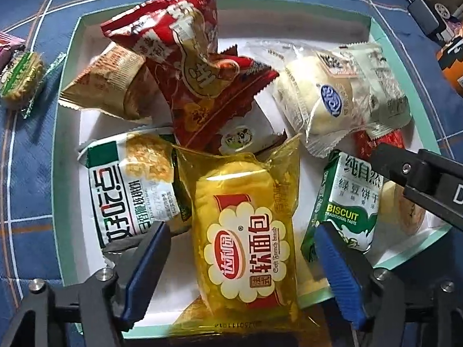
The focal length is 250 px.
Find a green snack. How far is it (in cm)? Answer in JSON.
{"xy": [348, 193], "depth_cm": 14.6}
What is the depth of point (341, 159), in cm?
15.4
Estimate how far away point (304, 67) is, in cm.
14.0
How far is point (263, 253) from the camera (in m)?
0.097
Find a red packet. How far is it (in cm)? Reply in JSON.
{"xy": [204, 86], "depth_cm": 11.8}
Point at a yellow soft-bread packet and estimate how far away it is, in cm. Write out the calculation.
Location: (245, 199)
Endpoints: (192, 235), (293, 235)
Size in the image = 293 - 192 = 101 px
Actual size ≈ 4.5 cm
Distance = focal length × actual size / size in the image = 250 × 4.5 / 101 = 11.1 cm
